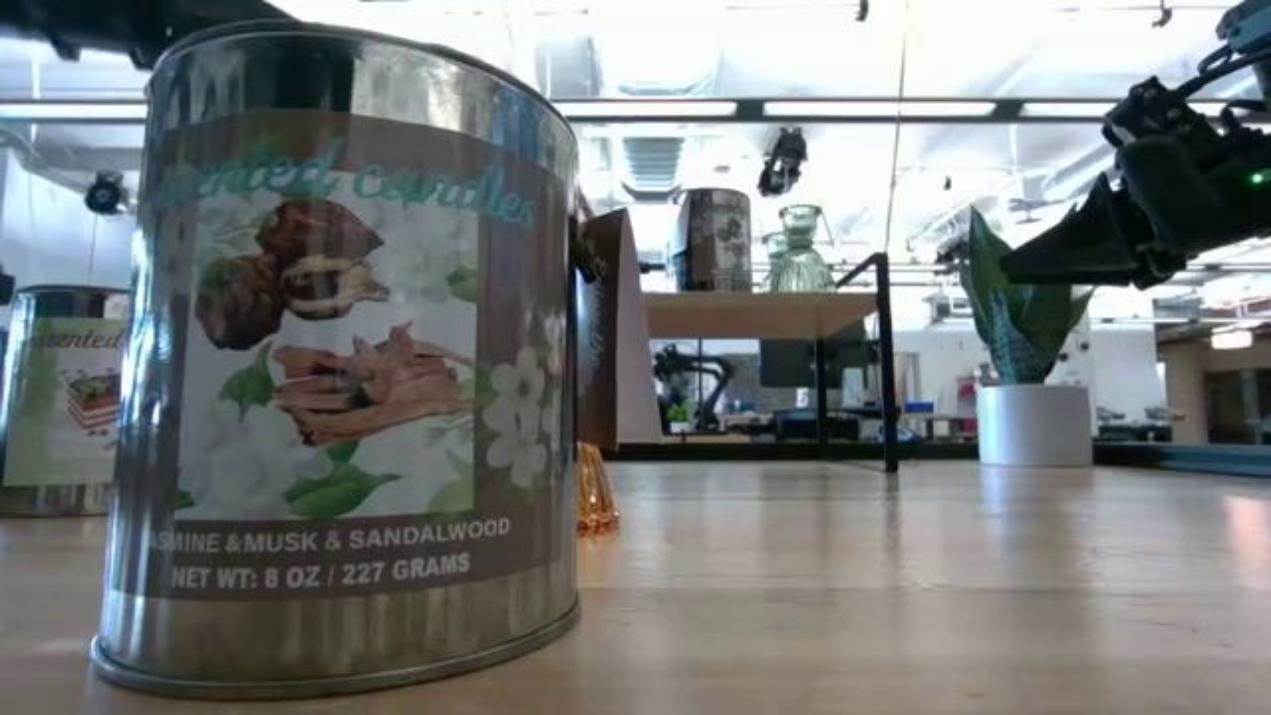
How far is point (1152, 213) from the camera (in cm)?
34.5
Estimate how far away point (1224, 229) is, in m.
0.384
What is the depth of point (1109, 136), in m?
0.450
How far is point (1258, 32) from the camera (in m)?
0.370
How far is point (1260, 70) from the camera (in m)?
0.377
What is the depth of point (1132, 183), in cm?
35.0
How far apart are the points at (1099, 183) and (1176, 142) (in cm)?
4.6
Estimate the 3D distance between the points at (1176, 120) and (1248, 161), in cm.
4.5
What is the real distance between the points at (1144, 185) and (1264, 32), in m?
0.126
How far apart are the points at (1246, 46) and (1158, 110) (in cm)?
6.0
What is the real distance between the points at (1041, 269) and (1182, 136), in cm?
10.4
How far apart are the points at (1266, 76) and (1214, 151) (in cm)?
4.8
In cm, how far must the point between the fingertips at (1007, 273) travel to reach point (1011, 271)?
3.1
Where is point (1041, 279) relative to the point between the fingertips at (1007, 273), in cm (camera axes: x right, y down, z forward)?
3.1, 0.3, 1.0
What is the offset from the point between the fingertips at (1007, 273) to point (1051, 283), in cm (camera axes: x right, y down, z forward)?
3.6, 0.6, 0.7
